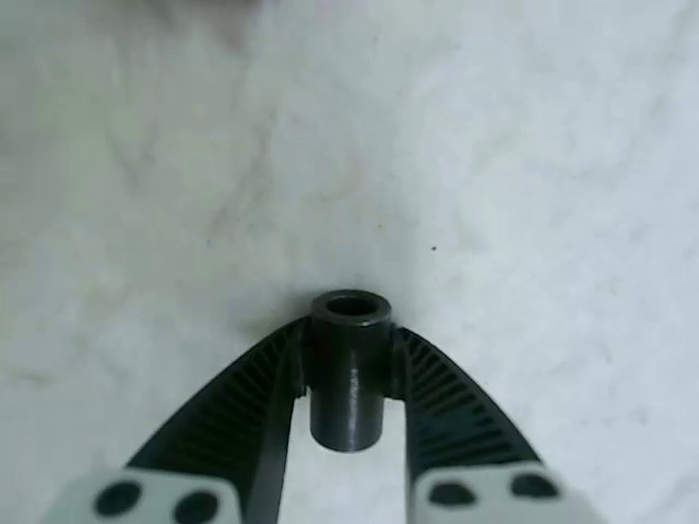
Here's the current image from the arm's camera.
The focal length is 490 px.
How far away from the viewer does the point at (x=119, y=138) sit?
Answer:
0.105 m
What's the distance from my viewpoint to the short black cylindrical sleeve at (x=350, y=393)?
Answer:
0.111 m
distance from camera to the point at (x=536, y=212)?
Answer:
0.112 m
